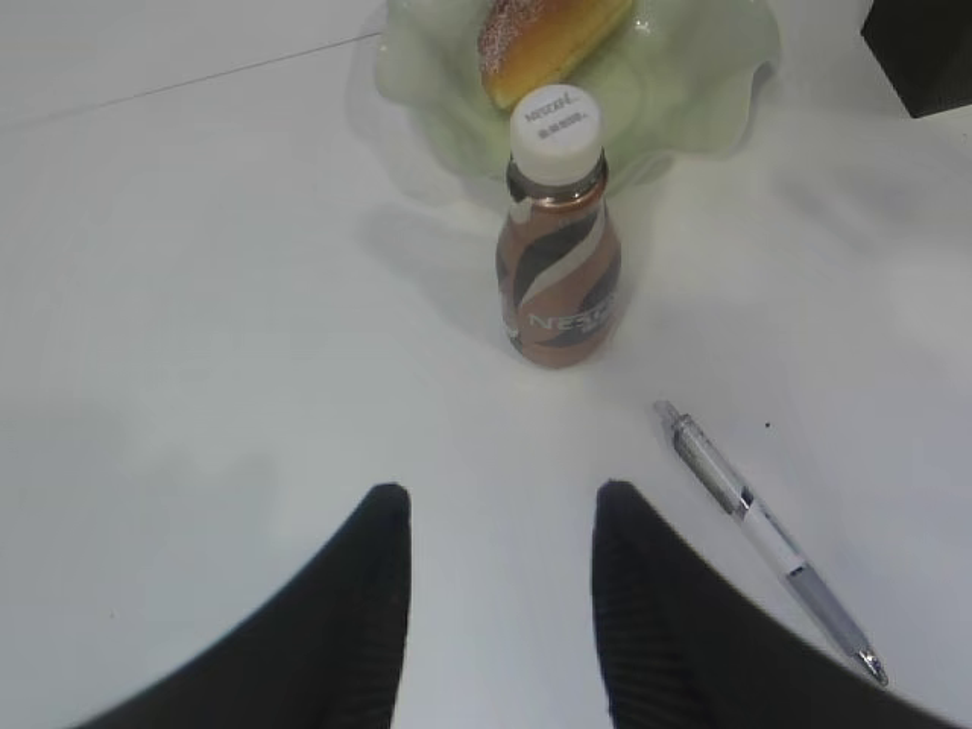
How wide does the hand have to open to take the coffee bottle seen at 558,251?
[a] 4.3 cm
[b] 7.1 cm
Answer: [a]
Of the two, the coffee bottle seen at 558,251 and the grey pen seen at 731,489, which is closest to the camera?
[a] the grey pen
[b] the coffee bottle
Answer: [b]
